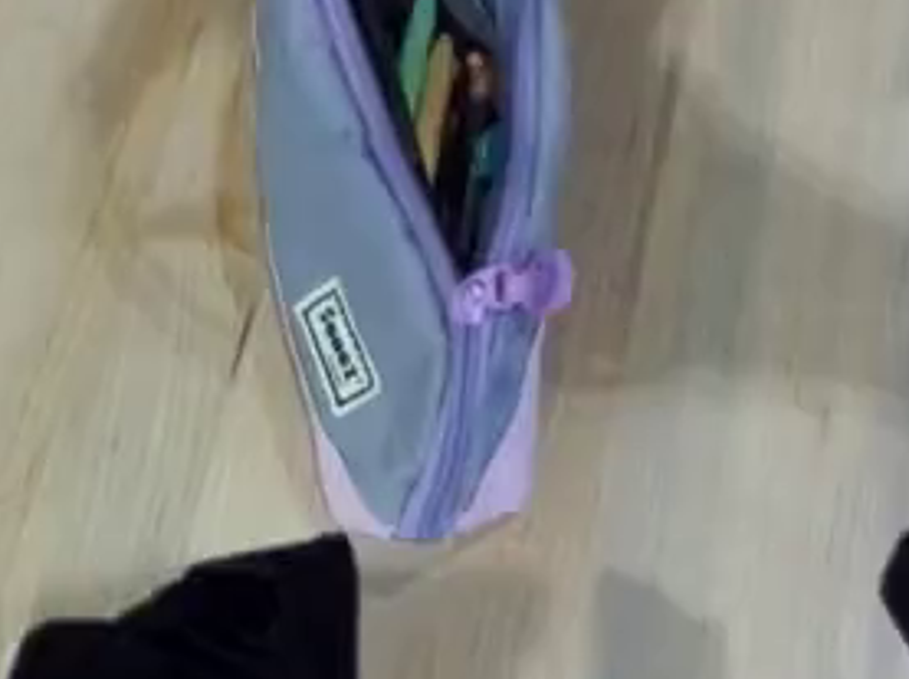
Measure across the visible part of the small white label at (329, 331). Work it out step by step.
True span: about 4.0 cm
Endpoints: (312, 288), (357, 404)
Span in pixels = sqrt((357 - 312)^2 + (404 - 288)^2) = 124 px
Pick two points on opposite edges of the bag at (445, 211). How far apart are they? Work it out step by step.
True span: about 9.2 cm
Endpoints: (264, 211), (552, 211)
Span in pixels = 552 - 264 = 288 px
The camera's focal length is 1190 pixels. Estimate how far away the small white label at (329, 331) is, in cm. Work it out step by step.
Depth = focal length * true span / span in pixels = 1190 * 4.0 / 124 = 38.4 cm
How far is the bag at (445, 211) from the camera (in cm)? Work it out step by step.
Depth = focal length * true span / span in pixels = 1190 * 9.2 / 288 = 38.0 cm
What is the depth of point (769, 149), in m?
0.45
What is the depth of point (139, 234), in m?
0.44
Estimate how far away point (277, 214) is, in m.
0.39
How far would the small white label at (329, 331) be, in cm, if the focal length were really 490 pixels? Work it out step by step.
Depth = focal length * true span / span in pixels = 490 * 4.0 / 124 = 15.8 cm
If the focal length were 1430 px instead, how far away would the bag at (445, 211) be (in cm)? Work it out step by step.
Depth = focal length * true span / span in pixels = 1430 * 9.2 / 288 = 45.7 cm
